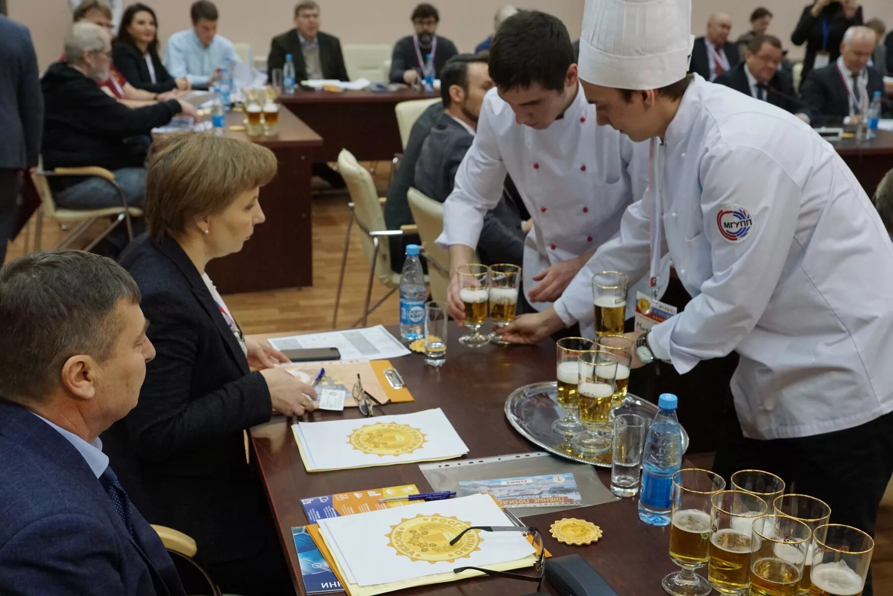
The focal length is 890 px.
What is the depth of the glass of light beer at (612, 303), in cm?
196.1
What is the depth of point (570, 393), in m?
1.754
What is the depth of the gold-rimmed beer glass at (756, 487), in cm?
134.0
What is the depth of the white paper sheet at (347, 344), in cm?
225.2
